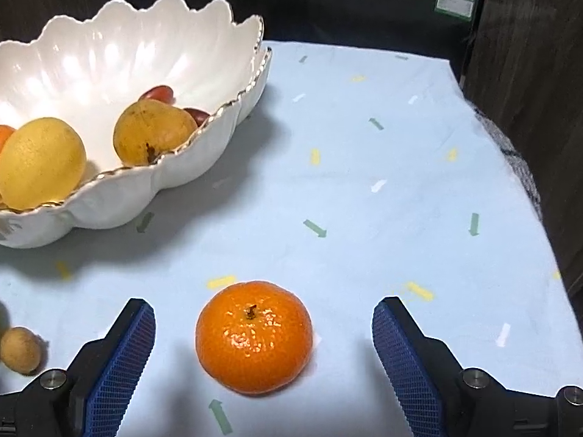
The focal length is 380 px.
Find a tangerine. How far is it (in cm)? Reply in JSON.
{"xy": [252, 336], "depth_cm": 12.9}
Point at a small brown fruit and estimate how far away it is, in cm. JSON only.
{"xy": [19, 350], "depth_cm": 13.9}
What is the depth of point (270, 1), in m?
0.456
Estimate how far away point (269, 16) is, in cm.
47.3
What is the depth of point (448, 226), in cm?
19.5
